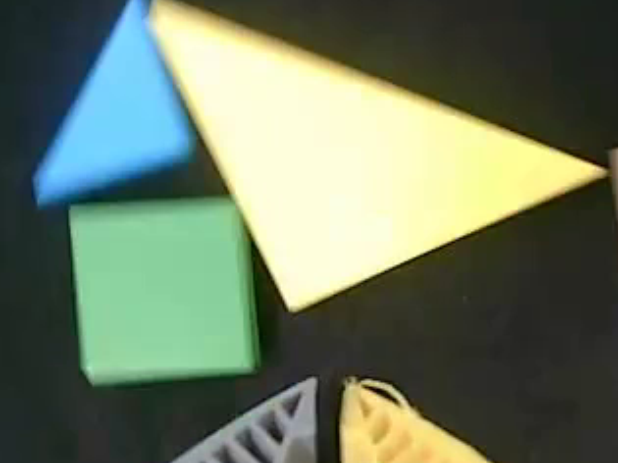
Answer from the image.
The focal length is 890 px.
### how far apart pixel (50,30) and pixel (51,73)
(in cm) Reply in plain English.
Around 0.9 centimeters, point to point.

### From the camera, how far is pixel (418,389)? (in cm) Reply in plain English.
Its depth is about 18.2 centimeters.

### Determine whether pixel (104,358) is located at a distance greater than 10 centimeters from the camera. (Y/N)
Y

